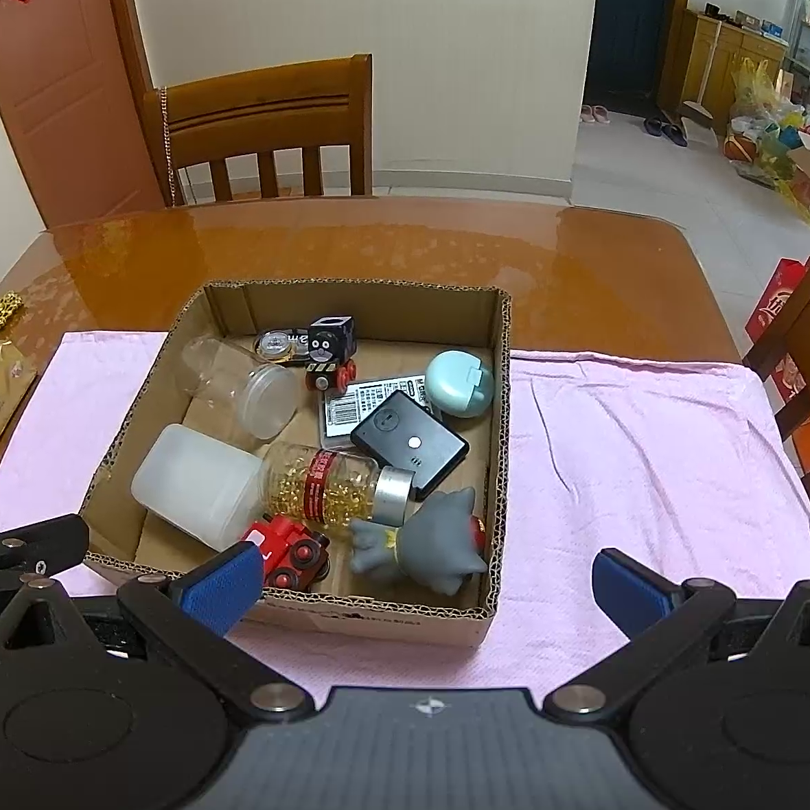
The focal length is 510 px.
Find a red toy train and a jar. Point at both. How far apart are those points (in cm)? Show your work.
Red toy train: at (296, 553), depth ≈ 28.8 cm
Jar: at (330, 488), depth ≈ 29.2 cm
Offset across the image ≈ 4.4 cm
Depth offset = 29.2 - 28.8 = 0.4 cm
Distance = √(offset across the image² + depth offset²) = √(4.4² + 0.4²) = 4.4 cm
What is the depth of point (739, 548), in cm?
32.0
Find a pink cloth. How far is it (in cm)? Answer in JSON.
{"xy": [681, 476], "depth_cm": 35.7}
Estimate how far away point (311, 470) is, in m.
0.29
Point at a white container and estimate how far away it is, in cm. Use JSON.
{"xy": [204, 485], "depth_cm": 29.3}
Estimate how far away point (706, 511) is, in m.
0.34
